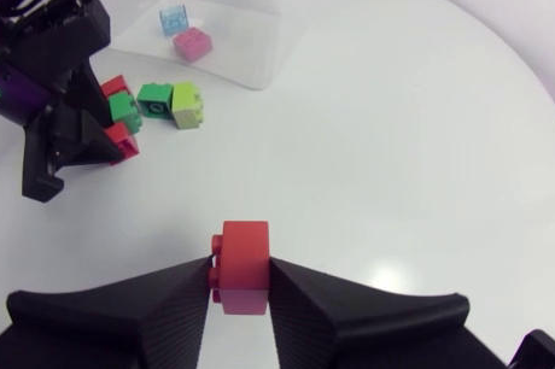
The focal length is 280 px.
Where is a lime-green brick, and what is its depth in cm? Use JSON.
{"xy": [187, 97], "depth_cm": 22.4}
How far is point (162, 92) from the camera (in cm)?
22.8
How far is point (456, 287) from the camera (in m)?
0.188
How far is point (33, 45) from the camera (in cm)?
10.5
